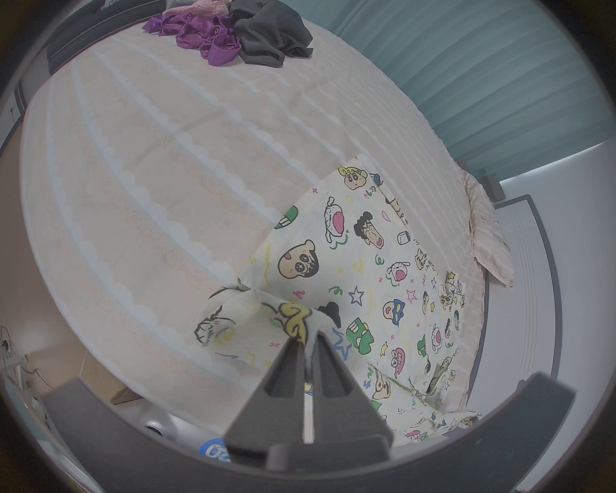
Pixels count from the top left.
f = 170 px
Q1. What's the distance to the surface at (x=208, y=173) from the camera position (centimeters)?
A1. About 15.1 centimeters.

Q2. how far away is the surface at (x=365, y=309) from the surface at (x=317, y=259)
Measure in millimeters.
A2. About 99 millimeters.

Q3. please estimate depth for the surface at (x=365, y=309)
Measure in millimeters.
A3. About 209 millimeters.

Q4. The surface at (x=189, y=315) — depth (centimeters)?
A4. About 12.1 centimeters.

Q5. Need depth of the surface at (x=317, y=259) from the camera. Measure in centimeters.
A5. About 18.9 centimeters.

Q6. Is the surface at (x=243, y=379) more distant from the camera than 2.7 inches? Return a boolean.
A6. True

